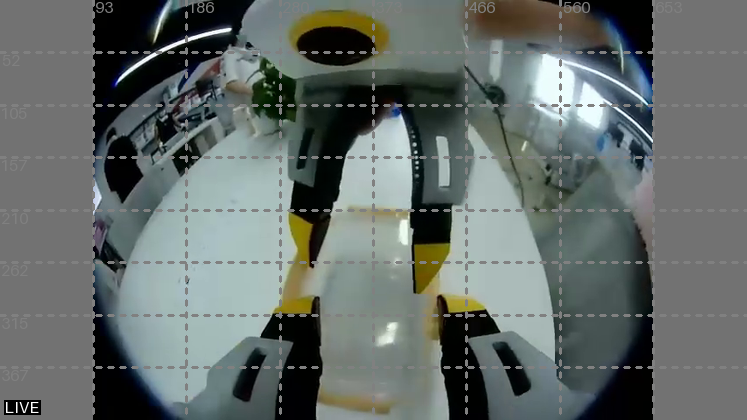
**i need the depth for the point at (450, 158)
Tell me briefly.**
Roughly 8.0cm from the viewpoint.

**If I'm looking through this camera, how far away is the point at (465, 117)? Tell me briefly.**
It's 7.1cm away.

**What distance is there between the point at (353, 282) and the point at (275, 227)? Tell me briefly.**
16.1cm or so.

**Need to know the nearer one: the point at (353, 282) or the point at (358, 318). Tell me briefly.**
The nearer one is the point at (358, 318).

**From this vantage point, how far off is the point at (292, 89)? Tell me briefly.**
Looks like 39.9cm.

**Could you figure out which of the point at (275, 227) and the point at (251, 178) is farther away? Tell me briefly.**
That would be the point at (251, 178).

